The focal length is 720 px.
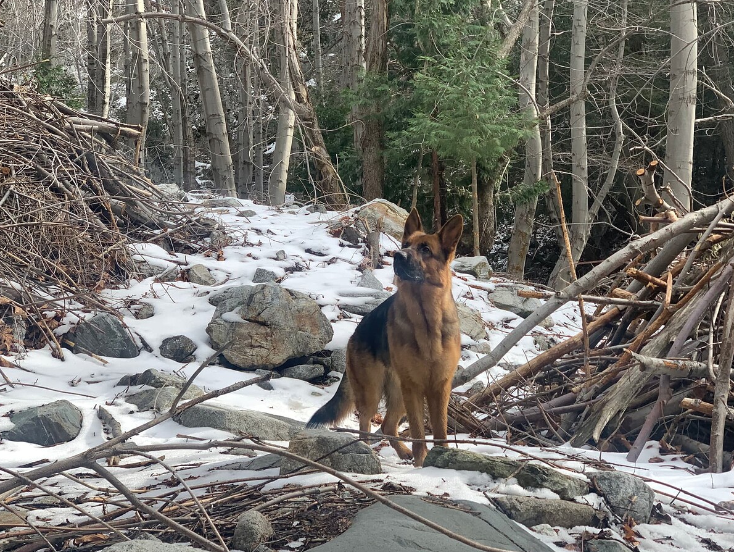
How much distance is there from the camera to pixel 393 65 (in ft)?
51.9

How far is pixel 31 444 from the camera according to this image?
5221 mm

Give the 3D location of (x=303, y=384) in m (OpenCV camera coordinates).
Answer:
(-0.62, 1.06, 7.07)

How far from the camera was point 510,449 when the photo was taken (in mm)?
4453

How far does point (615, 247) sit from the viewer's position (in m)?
21.0

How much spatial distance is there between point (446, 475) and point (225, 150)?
12.5 metres

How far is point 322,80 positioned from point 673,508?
964 inches

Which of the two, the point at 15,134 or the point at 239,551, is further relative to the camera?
the point at 15,134

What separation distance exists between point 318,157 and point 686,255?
8750mm

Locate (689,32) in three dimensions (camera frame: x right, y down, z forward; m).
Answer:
(4.62, -3.49, 10.36)

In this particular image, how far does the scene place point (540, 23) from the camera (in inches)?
901

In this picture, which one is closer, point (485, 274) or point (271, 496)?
point (271, 496)

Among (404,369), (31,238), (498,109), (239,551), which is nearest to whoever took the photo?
(239,551)

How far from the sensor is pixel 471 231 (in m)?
16.5

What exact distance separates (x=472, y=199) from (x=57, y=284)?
943 cm

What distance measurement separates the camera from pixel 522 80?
1688cm

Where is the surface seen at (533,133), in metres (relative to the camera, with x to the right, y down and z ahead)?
(3.35, -2.86, 14.53)

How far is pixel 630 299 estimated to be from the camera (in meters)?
5.80

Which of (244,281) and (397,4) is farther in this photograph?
(397,4)

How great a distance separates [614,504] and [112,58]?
25788mm

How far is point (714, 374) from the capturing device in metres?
4.73

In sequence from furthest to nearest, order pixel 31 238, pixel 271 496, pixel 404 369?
pixel 31 238 → pixel 404 369 → pixel 271 496

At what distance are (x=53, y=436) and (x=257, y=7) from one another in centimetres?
882
